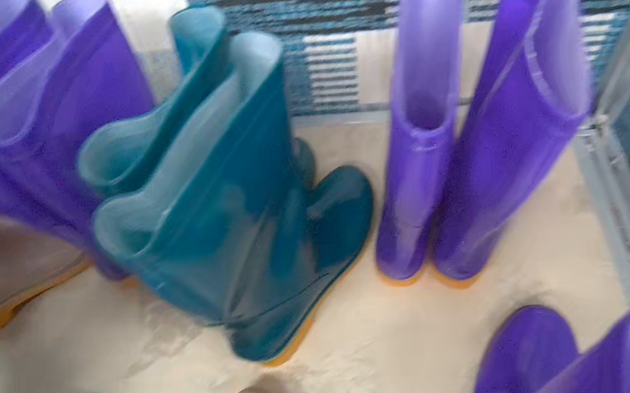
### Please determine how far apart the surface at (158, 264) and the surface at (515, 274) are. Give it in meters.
Roughly 0.386 m in a straight line.

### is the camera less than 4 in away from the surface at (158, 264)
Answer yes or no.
No

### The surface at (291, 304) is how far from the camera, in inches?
That's 15.6 in.

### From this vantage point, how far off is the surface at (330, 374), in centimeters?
Close to 42.3 cm.

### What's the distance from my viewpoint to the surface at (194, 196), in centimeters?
It's about 23.2 cm away.

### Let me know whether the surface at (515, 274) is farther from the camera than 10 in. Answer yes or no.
Yes

